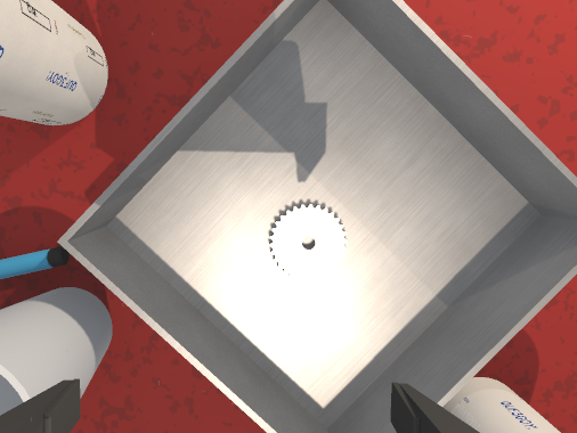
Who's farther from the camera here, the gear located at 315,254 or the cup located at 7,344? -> gear
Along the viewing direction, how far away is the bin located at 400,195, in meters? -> 0.272
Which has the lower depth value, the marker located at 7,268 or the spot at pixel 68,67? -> spot at pixel 68,67
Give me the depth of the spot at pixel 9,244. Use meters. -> 0.259
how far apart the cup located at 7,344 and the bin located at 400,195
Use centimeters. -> 22.4
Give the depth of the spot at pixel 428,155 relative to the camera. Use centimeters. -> 27.0
